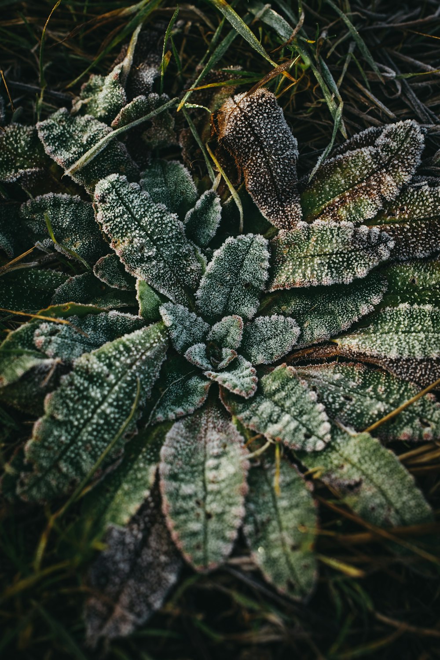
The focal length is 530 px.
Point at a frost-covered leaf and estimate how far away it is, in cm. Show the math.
Location: (92, 412)
Endpoints: (26, 499), (159, 323)
Size in pixels = √((159 - 26)² + (499 - 323)²) = 221 px
Real size ≈ 9.1 cm
Distance = focal length × real size / size in pixels = 530 × 9.1 / 221 = 21.8 cm
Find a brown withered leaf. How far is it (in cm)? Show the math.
Location: (131, 573)
Endpoints: (93, 646), (156, 482)
Size in pixels = √((156 - 93)² + (646 - 482)²) = 176 px
Real size ≈ 6.5 cm
Distance = focal length × real size / size in pixels = 530 × 6.5 / 176 = 19.6 cm
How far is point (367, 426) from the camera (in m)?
0.232
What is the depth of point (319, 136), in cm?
28.7
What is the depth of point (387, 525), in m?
0.204
